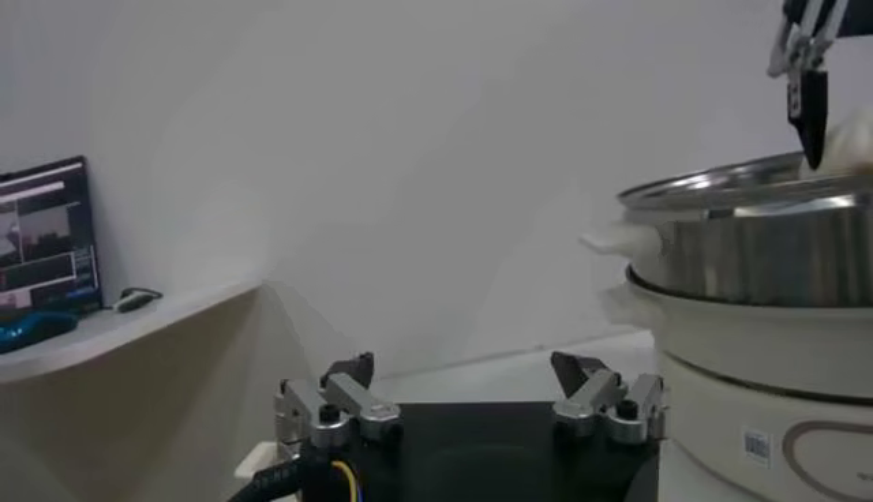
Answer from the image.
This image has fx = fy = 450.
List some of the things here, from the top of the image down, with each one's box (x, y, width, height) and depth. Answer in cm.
1. white electric steamer pot: [582, 154, 291, 348]; 26.9 cm
2. blue computer mouse: [0, 311, 78, 42]; 46.4 cm

